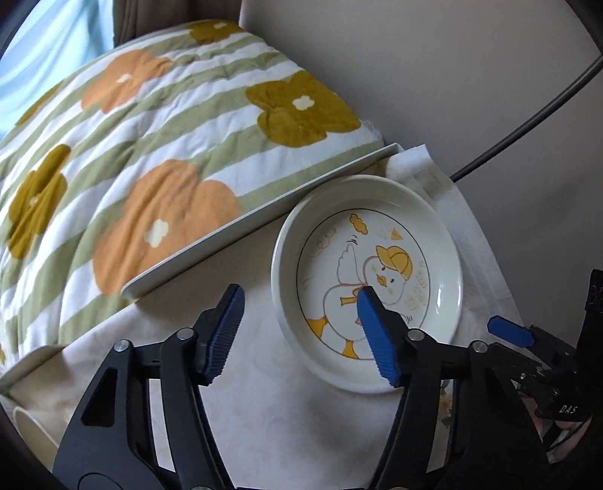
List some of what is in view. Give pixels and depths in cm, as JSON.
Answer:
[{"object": "pale floral tablecloth", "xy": [263, 395], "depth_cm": 13.3}, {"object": "yellow-capped duck drawing", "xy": [387, 277], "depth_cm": 18.7}]

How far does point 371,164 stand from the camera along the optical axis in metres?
0.207

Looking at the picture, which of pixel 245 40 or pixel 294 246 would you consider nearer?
pixel 294 246

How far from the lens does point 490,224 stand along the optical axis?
0.497 meters

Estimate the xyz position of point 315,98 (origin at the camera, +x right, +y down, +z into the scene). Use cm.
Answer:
(3.1, -31.8, 49.2)

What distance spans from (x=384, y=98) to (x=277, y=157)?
39.1 centimetres

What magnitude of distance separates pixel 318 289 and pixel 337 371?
0.209ft

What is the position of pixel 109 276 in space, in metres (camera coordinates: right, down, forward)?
(-0.311, 0.073, 0.273)

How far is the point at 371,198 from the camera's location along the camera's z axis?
20.2 cm

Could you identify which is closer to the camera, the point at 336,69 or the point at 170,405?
the point at 170,405

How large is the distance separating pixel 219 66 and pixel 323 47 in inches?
13.25

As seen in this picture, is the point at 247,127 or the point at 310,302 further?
the point at 247,127

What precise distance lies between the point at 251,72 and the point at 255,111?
172 millimetres

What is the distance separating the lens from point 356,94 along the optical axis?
24.20 inches

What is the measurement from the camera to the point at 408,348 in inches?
2.72

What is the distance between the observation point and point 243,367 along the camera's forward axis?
5.41 inches

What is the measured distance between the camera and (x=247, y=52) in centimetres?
52.4

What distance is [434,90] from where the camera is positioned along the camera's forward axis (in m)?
0.426
